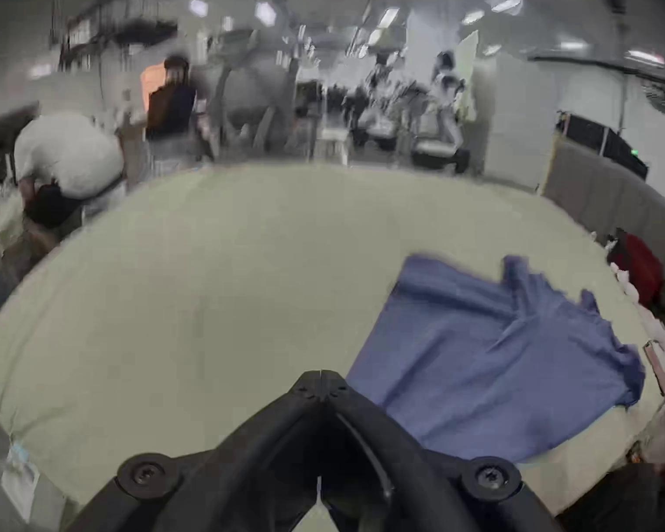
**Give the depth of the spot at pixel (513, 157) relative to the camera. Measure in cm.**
It's 246.3 cm away.

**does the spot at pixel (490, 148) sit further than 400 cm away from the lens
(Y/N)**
N

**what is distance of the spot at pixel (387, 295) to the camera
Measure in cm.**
38.4 cm.

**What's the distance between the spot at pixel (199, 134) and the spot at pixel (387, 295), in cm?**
My estimate is 155.0 cm.

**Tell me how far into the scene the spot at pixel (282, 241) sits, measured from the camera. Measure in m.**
It's 0.490 m away.

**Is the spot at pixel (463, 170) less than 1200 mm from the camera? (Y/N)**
N

